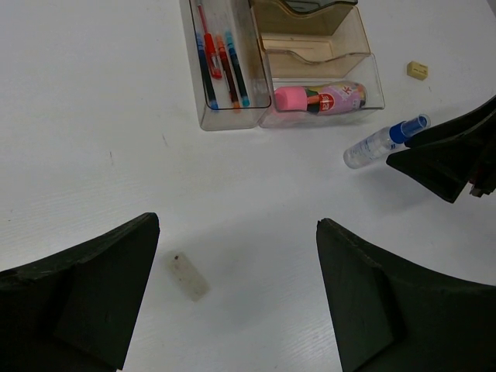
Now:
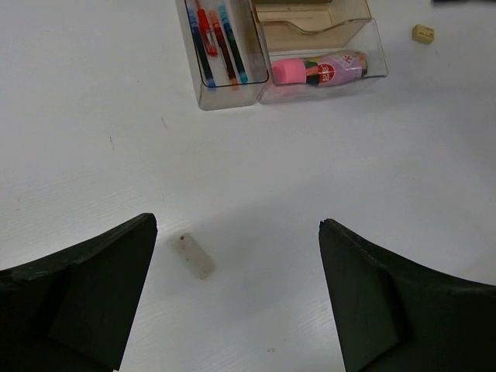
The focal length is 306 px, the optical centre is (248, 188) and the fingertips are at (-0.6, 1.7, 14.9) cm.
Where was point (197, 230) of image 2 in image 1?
[191, 249]
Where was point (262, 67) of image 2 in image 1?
[265, 92]
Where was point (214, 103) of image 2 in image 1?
[215, 124]
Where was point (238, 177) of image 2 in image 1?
[235, 198]
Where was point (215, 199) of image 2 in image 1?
[211, 219]
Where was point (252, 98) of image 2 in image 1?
[253, 121]
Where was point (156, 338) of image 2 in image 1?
[143, 361]
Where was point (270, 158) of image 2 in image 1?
[268, 181]
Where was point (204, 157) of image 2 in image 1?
[203, 177]
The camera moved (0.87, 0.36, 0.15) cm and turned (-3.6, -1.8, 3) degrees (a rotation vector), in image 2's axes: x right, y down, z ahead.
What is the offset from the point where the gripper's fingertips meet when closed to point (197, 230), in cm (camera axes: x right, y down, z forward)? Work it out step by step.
In image 1: (191, 249)
Lens distortion: small
Corrected for the turn = (191, 249) rotated by (3.6, 1.8, -3) degrees = (204, 232)
Parallax in x = 204 - 197 = 7 px, too small to triangulate
Depth by eye: about 35.3 cm
Right of the camera = (x - centre x) * depth / focal length = (197 - 248) * 35.3 / 306 = -5.9 cm
Down from the camera = (y - centre y) * depth / focal length = (230 - 188) * 35.3 / 306 = 4.8 cm
Offset = (right, down, depth) - fingertips = (-5.9, 4.8, 35.3) - (-0.6, 1.7, 14.9) = (-5.3, 3.1, 20.4) cm
Between the fingers? no
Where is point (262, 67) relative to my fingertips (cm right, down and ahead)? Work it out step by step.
In image 1: (265, 92)
Lens distortion: small
Corrected for the turn = (265, 92) rotated by (3.6, 1.8, -3) degrees = (269, 69)
Parallax in x = 269 - 262 = 7 px, too small to triangulate
Depth by eye: about 36.2 cm
Right of the camera: about 1.7 cm
Down from the camera: about -14.5 cm
Offset = (right, down, depth) - fingertips = (1.7, -14.5, 36.2) - (-0.6, 1.7, 14.9) = (2.3, -16.2, 21.3) cm
Between the fingers? no
